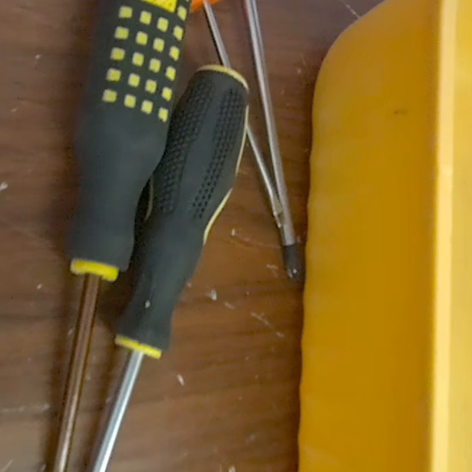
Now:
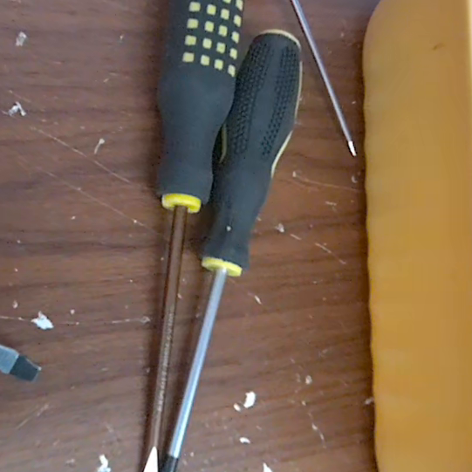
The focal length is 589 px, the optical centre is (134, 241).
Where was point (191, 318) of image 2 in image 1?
[99, 404]
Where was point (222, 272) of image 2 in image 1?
[138, 354]
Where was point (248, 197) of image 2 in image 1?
[173, 268]
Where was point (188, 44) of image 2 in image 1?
[111, 80]
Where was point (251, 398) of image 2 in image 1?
out of view
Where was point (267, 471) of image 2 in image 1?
out of view
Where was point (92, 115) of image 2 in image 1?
out of view
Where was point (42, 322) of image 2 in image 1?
out of view
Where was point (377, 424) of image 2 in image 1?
out of view
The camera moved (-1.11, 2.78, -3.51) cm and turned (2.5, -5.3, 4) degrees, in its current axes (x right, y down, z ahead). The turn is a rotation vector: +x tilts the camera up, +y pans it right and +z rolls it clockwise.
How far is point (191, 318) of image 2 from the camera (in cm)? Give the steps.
In image 1: (99, 404)
Lens distortion: small, but non-square pixels can throw off triangulation
Depth: about 21.2 cm
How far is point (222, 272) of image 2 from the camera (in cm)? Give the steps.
In image 1: (138, 354)
Lens distortion: small, but non-square pixels can throw off triangulation
Depth: about 20.7 cm
